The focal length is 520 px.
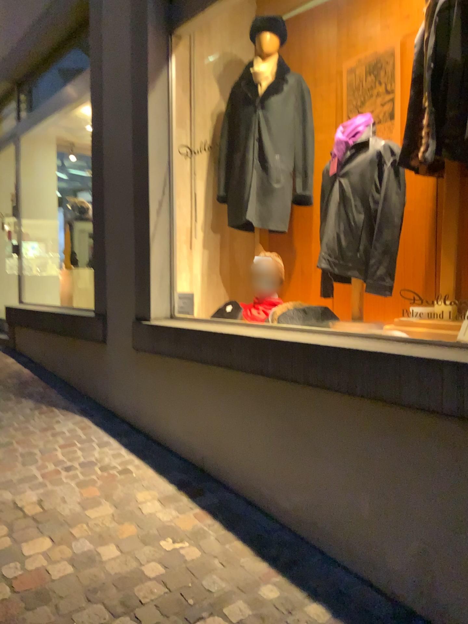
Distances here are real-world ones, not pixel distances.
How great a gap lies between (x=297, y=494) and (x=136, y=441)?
3.93ft

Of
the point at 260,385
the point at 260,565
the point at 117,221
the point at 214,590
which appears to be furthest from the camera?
the point at 117,221

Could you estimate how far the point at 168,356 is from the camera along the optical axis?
113 inches

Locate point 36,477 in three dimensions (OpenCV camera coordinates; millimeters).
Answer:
(-995, 874, 2609)

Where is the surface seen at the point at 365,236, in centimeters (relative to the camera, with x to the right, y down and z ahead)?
(62, -32, 240)

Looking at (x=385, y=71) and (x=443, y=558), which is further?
(x=385, y=71)

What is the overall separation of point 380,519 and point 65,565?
1.19 metres

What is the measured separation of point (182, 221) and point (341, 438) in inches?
69.9

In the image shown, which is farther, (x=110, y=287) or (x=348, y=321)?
(x=110, y=287)

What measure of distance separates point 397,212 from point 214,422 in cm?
136

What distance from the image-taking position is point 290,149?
3109 mm

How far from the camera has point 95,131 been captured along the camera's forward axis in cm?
335

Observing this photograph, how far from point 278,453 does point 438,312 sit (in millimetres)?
964

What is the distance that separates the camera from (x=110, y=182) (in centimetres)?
332

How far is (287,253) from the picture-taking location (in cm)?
341

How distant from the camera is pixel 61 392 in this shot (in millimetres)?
3877

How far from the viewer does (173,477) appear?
2637mm

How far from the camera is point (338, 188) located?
2.42 meters

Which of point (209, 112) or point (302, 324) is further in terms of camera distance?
point (209, 112)

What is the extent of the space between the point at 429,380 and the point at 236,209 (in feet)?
5.75

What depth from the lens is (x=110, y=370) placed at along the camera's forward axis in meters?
3.53

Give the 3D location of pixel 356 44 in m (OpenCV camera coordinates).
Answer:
(0.72, -1.53, 3.01)

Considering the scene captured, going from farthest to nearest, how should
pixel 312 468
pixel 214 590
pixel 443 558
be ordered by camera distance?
pixel 312 468 → pixel 214 590 → pixel 443 558
